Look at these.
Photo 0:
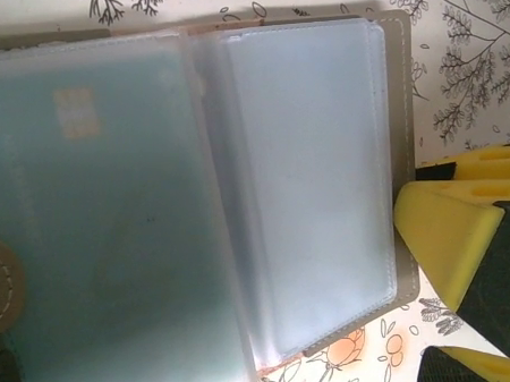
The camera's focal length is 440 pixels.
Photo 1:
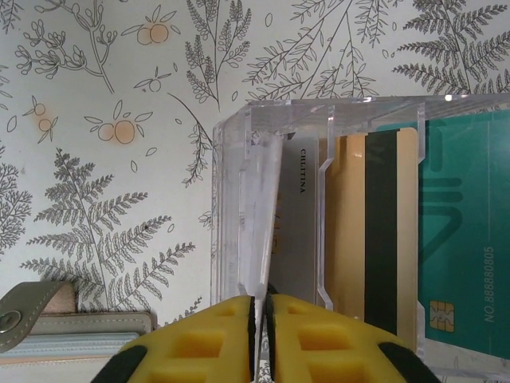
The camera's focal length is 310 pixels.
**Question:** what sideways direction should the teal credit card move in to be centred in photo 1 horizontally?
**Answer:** left

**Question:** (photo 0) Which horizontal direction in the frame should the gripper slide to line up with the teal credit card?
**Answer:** left

